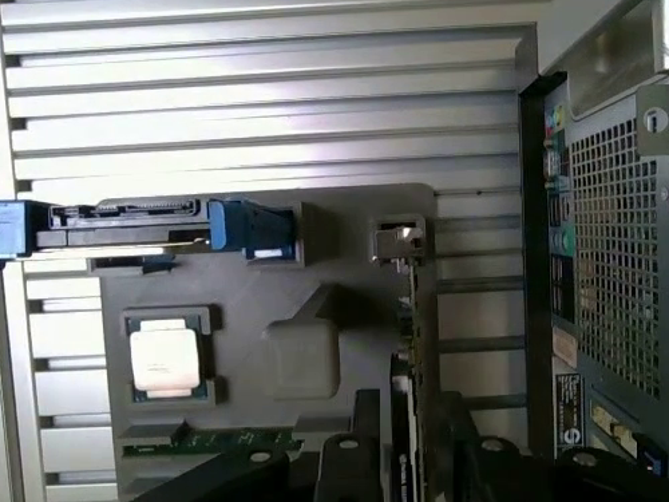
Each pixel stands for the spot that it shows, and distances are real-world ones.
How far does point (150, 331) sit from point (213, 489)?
0.858ft

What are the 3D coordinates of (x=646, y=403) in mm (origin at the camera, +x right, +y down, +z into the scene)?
(126, 61, 201)

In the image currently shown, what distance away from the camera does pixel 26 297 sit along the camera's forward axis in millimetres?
362

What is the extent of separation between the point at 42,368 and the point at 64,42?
0.713 ft

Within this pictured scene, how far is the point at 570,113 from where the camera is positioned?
271mm

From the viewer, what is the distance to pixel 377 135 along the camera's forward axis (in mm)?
339

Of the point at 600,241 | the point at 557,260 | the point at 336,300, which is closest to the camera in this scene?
the point at 600,241

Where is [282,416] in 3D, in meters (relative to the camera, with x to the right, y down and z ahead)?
(-0.033, 0.109, 0.345)

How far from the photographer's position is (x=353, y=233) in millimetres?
338

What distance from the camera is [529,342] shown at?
322 mm

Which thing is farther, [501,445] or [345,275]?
[345,275]

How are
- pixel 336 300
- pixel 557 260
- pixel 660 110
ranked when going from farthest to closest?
pixel 336 300 → pixel 557 260 → pixel 660 110

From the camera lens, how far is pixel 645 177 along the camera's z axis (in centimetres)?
19.5

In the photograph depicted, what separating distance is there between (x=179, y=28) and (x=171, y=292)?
0.557 feet

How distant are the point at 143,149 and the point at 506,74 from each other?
0.785ft

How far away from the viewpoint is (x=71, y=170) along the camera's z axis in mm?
358

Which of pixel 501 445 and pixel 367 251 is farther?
pixel 367 251

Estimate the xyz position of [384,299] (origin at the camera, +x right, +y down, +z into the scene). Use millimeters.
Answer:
(33, 31, 338)

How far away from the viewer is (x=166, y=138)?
1.153 feet

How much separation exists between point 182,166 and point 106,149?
5.3 cm

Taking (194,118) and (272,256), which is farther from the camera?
(194,118)

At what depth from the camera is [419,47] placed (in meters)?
0.333

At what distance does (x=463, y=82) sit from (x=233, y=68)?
14.8cm
